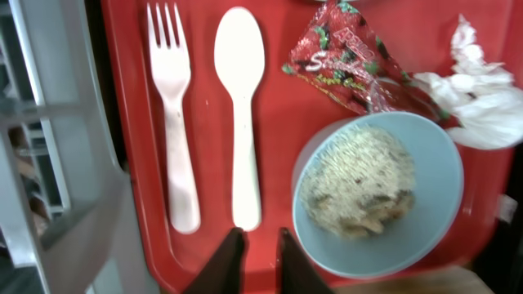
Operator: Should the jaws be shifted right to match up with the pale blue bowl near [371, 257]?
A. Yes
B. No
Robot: A
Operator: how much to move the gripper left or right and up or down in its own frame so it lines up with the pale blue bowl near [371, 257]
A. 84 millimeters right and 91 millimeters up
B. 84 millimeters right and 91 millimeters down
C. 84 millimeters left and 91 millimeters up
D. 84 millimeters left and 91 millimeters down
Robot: B
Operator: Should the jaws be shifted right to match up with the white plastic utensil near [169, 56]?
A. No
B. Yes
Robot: A
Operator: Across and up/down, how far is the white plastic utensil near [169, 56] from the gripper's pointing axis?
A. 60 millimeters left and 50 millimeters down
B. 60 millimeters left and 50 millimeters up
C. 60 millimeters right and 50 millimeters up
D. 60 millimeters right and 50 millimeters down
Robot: B
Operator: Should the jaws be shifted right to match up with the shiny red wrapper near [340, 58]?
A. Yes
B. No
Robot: A
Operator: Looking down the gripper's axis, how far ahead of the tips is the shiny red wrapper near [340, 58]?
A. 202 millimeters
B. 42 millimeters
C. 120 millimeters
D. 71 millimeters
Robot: C
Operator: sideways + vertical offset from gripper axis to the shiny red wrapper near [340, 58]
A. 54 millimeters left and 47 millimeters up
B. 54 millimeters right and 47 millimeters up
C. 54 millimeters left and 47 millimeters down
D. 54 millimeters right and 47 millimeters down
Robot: B
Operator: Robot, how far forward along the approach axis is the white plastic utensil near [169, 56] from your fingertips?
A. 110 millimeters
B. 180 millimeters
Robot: A
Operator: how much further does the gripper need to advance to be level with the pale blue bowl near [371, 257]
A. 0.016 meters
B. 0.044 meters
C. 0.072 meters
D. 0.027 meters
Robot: C
